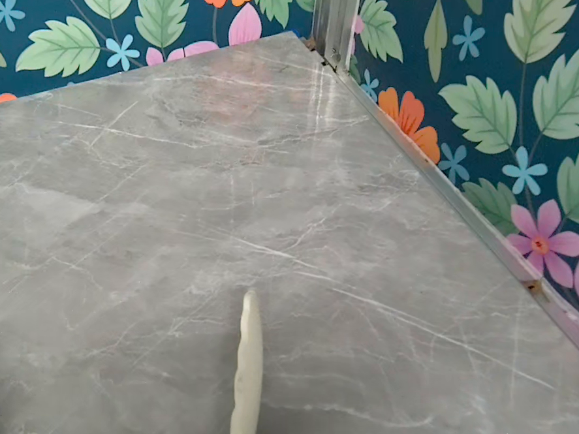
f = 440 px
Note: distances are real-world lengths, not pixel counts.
dist the spot at <571, 203> to the spot at <157, 67>:
35 cm
the spot at <571, 203> camera depth:
32 cm
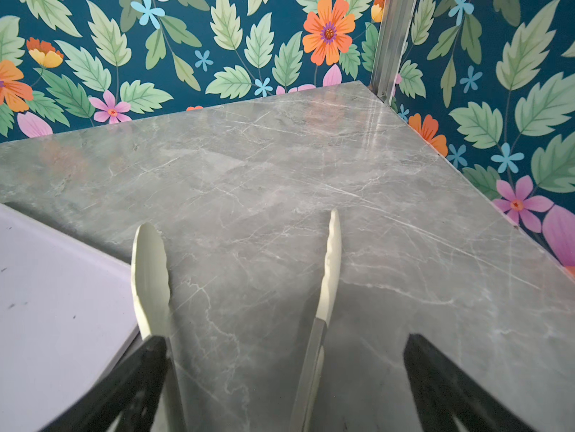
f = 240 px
dist the spot at <434, 166> to the spot at <160, 220>:
30 cm
the spot at <434, 166> camera depth:
27 cm
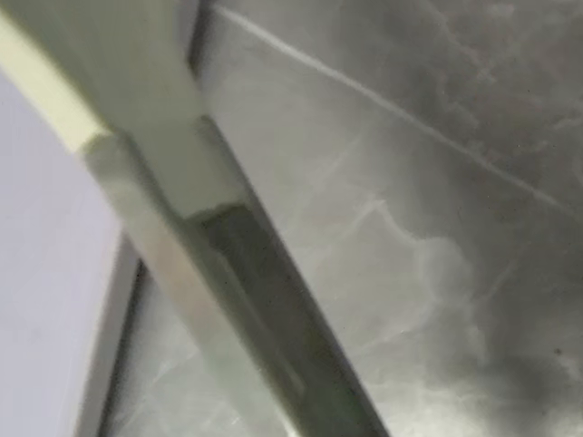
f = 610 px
dist the spot at <528, 218> to the spot at <258, 141>:
5 cm
the spot at <443, 321> camera depth:
12 cm
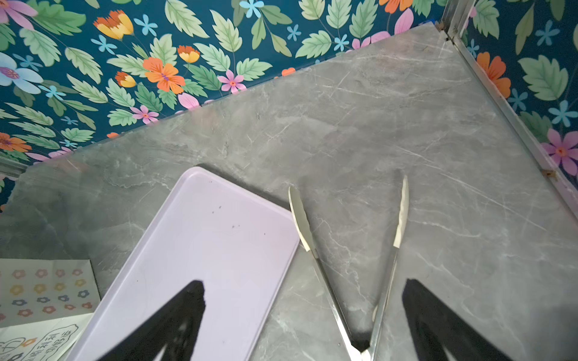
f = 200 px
dist the spot at <224, 43> to the spot at <483, 61>:
49 cm
the spot at <302, 179> camera depth:
34 cm
